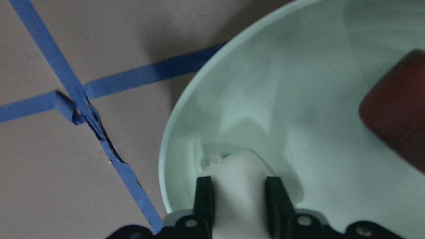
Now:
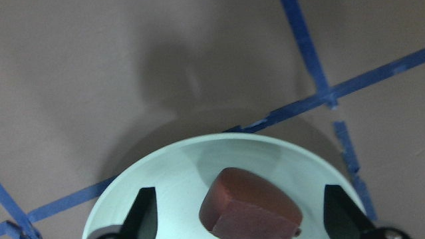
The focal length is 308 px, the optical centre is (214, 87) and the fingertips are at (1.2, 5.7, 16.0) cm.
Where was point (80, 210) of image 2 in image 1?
[159, 90]
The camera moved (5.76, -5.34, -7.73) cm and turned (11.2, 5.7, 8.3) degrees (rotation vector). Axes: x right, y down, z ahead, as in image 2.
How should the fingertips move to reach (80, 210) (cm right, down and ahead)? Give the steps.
Same point in image 1: (159, 90)
Lens distortion: small
Without the rotation = (159, 90) rotated by (-11.2, -5.7, -8.3) degrees = (131, 162)
Disparity in x = 131 − 80 = 51 px
Pixels from centre = 131 − 214 = -83 px
Depth = (focal length × move right − pixels from centre × move ahead) ÷ disparity = (308 × 5.76 − (-83) × (-7.73)) ÷ 51 = (1774.08 − 641.59) ÷ 51 = 1132.49 ÷ 51 = 22.2 cm
Right of the camera = (x − centre x) × depth ÷ focal length = (80 − 214) × 22.2 ÷ 308 = -9.7 cm
Down from the camera = (y − centre y) × depth ÷ focal length = (210 − 87) × 22.2 ÷ 308 = 8.9 cm
From the fingertips = (right, down, depth) − fingertips = (-9.7, 8.9, 22.2) − (1.2, 5.7, 16.0) = (-10.9, 3.2, 6.2) cm
Between the fingers? no
